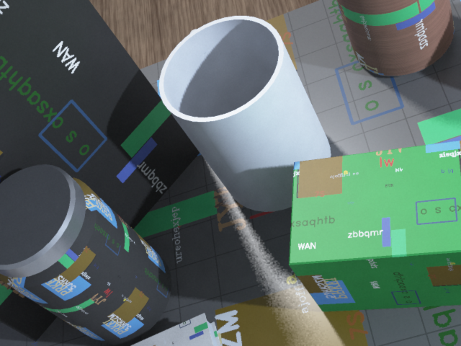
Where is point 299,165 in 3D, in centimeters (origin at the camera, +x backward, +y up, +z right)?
(-40.9, 0.4, 4.0)

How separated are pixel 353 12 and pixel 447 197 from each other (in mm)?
158

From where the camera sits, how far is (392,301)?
16.09 inches

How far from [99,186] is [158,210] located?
0.060m

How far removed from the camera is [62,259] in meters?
0.387

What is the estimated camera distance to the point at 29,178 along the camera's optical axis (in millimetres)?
407

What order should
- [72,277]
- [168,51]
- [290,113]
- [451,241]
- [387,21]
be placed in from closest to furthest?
[451,241], [72,277], [290,113], [387,21], [168,51]

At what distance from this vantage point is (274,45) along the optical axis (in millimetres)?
437

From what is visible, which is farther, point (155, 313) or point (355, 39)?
point (355, 39)

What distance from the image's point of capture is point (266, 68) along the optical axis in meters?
0.474

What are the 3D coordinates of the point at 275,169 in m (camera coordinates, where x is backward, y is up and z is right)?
(-0.446, 0.002, 0.029)

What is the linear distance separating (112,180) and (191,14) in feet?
4.746

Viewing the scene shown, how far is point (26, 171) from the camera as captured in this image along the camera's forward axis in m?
0.411

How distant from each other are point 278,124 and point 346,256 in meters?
0.095

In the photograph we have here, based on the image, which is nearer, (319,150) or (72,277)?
(72,277)

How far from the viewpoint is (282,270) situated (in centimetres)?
45.9

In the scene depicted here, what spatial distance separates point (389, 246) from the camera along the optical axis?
361mm
